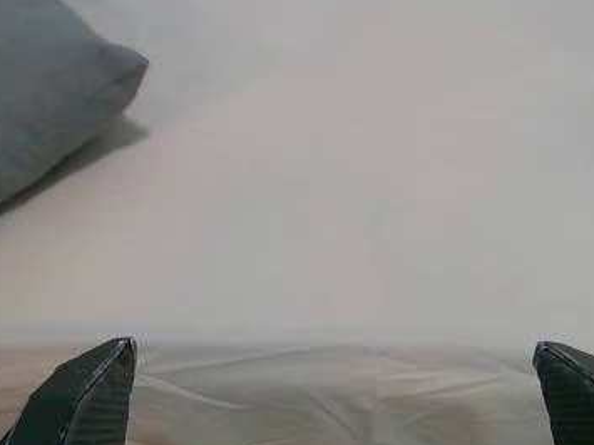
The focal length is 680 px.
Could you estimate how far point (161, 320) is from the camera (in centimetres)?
47.8

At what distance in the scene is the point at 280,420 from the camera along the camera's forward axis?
0.47 m

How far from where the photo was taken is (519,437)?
0.46 metres

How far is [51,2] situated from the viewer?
0.58 metres

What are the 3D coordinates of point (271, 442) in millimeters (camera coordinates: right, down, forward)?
(-19, 162, 491)

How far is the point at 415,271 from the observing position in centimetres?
49.9

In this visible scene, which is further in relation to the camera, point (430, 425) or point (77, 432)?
point (430, 425)

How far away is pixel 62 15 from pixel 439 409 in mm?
421

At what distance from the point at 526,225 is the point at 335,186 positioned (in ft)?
0.49

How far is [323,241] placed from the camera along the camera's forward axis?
520mm

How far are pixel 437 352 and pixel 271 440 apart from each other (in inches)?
5.48

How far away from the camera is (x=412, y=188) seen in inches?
21.83

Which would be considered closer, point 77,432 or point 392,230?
point 77,432

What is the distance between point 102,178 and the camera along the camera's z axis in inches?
22.65

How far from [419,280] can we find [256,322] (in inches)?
4.80

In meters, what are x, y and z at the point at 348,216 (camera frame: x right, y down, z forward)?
(0.040, -0.004, 0.536)

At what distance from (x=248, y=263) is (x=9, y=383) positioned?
0.631 ft

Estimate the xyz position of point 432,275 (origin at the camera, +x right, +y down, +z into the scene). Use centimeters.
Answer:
(9.9, 3.9, 49.8)

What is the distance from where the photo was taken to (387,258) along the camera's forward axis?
20.02 inches

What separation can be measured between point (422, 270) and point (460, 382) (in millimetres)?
92
